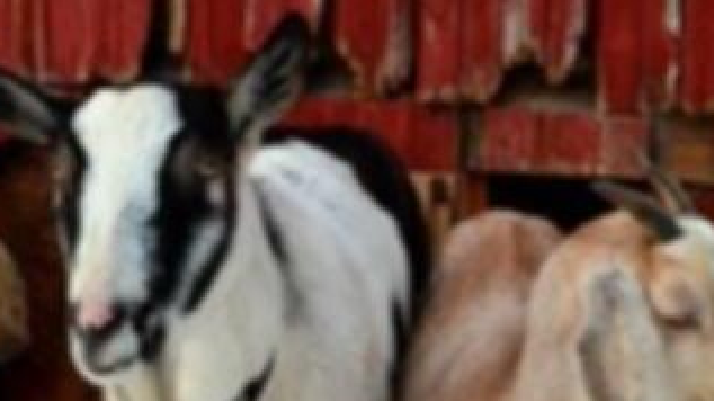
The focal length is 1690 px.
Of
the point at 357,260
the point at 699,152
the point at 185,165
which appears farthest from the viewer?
the point at 699,152

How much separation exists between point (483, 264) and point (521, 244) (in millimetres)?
109

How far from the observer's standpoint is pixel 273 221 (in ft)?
12.2

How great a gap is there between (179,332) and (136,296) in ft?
0.86

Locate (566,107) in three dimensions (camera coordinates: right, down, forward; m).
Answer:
(0.62, -0.27, 4.96)

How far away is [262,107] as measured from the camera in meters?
3.40

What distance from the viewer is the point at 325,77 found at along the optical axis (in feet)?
16.9

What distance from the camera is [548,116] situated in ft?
16.2

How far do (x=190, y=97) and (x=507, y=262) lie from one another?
45.8 inches

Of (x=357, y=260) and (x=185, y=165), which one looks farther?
(x=357, y=260)

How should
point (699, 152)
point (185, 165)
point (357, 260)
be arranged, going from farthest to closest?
point (699, 152), point (357, 260), point (185, 165)

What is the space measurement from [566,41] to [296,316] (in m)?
1.56

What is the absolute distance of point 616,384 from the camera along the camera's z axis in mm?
3301

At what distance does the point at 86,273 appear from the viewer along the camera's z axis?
3.08 meters

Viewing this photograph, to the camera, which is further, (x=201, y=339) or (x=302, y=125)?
(x=302, y=125)

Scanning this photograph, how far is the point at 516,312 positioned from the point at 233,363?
33.7 inches

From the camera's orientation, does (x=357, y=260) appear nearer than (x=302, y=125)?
Yes

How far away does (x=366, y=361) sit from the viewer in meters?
3.92

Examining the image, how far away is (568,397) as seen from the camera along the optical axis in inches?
136

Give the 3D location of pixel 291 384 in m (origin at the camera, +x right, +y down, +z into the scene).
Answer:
(-0.14, 0.40, 3.64)

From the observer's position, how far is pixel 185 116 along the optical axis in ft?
10.7

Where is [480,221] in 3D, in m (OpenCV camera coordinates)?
(0.32, 0.06, 4.39)

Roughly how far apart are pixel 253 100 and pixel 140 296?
1.68 feet
